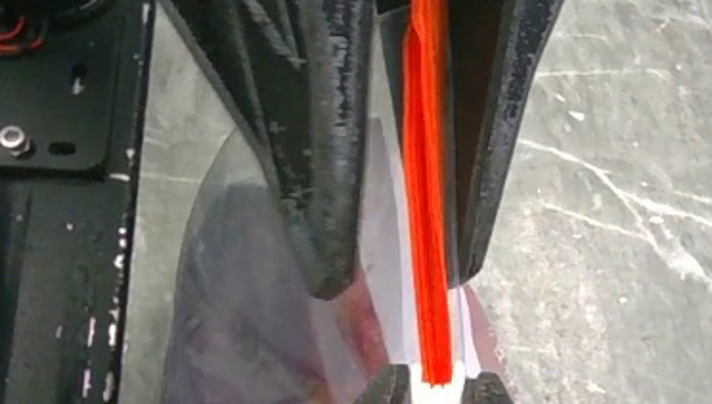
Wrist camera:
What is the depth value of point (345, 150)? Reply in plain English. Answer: Maybe 13.5 cm.
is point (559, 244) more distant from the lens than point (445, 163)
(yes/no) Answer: yes
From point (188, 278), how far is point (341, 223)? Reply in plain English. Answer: I get 24.2 cm.
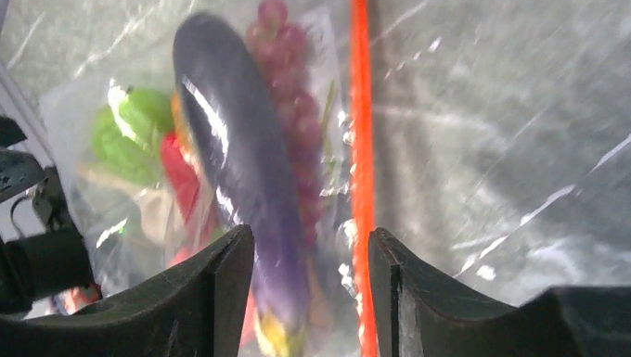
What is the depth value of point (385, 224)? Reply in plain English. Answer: Maybe 24.7 cm.
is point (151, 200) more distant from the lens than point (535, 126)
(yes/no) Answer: yes
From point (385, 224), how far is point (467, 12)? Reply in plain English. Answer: I get 12.7 cm.
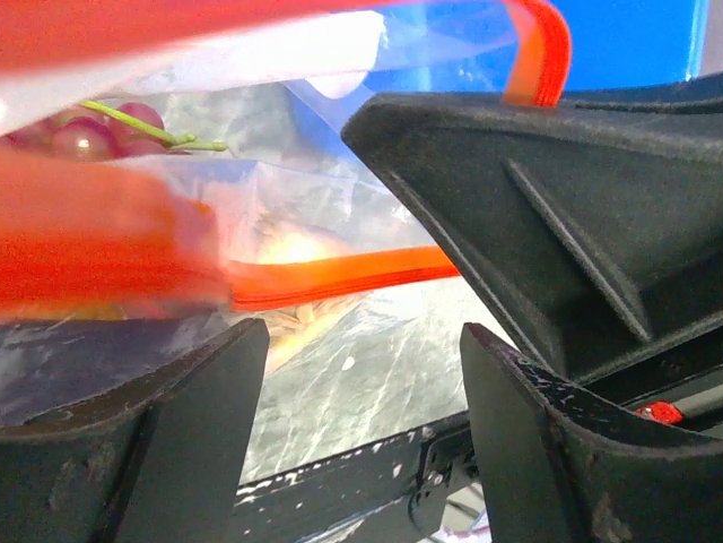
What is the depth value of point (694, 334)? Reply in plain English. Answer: Maybe 9.6 cm.
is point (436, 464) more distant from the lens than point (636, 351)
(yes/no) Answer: yes
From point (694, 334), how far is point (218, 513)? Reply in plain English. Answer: I get 11.0 cm.
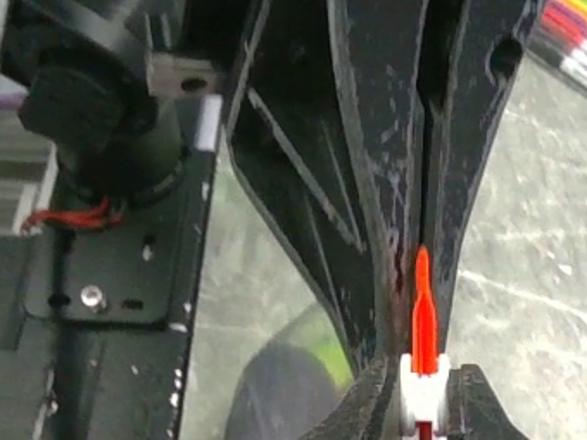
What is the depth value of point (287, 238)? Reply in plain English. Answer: Maybe 18.6 cm.
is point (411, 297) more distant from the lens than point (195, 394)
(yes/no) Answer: no
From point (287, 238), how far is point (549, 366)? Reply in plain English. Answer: I get 26.8 cm.
